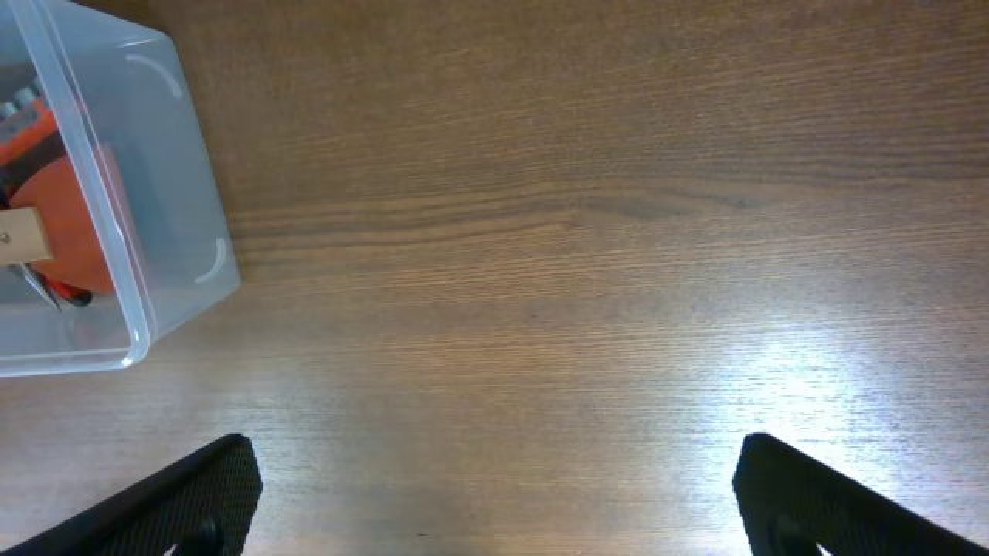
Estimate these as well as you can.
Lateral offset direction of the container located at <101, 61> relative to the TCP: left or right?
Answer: Left!
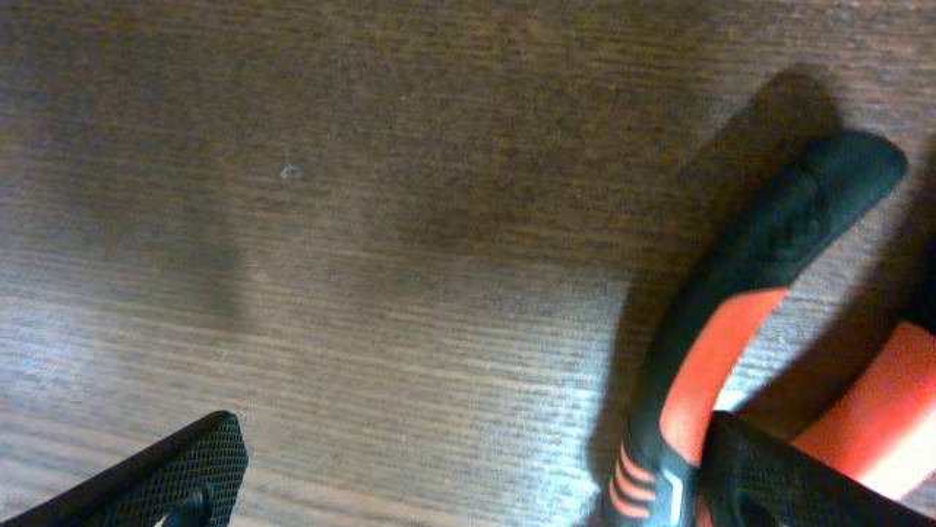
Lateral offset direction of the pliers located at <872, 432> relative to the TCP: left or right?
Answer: Right!
